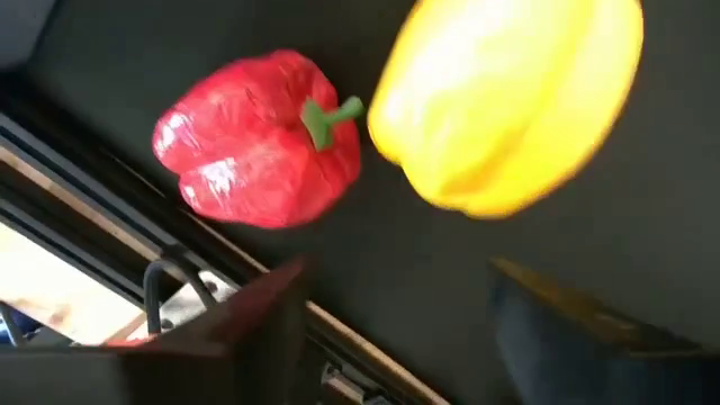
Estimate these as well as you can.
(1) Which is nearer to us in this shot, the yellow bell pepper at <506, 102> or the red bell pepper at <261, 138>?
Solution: yellow bell pepper
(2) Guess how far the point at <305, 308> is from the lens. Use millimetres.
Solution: 100
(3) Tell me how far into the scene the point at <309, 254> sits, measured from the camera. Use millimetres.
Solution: 229
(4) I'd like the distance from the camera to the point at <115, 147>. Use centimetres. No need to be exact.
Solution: 20
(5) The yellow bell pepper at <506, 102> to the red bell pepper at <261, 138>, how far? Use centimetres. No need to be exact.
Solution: 8
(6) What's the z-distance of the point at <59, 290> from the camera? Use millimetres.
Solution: 233
